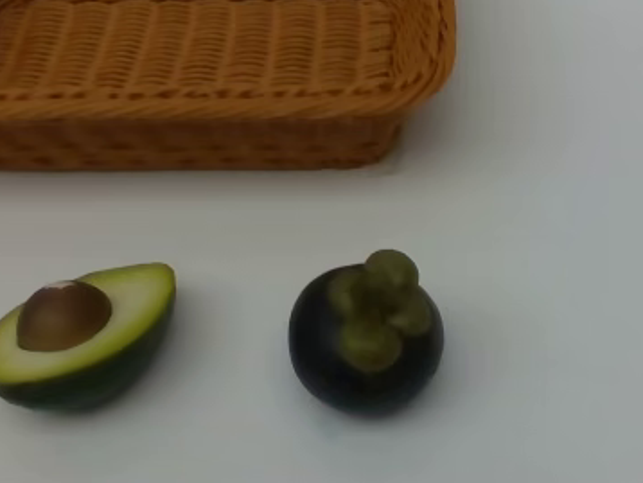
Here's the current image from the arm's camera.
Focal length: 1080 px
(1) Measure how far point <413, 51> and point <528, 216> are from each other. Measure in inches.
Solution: 4.1 in
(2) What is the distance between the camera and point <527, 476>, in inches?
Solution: 16.7 in
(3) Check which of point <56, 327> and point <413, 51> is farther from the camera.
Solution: Point <413, 51>
